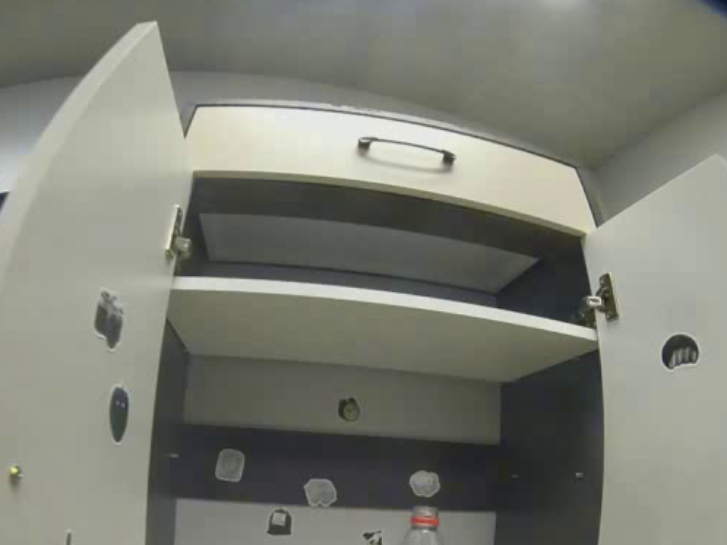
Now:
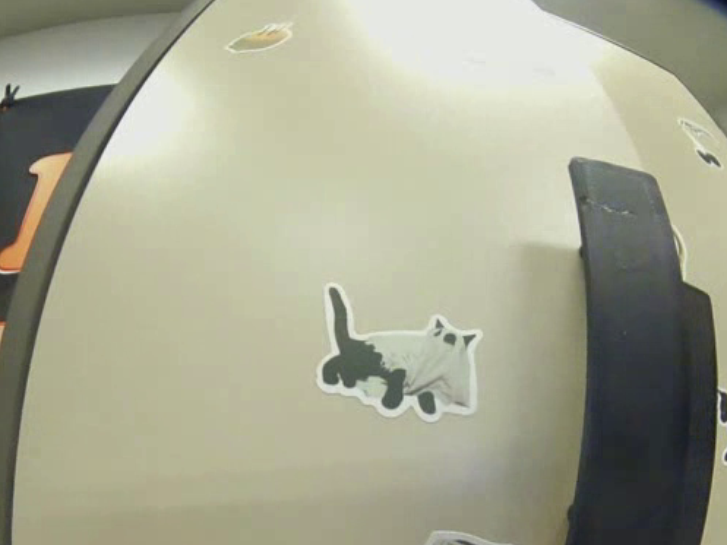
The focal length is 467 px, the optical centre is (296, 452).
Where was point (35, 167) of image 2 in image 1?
hidden
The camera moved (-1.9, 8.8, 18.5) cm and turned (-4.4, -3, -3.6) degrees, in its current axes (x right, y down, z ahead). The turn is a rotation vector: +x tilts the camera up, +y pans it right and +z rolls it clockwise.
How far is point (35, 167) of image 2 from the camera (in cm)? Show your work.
Match in image 1: hidden, so can't triangulate
Estimated depth ≈ 61.7 cm
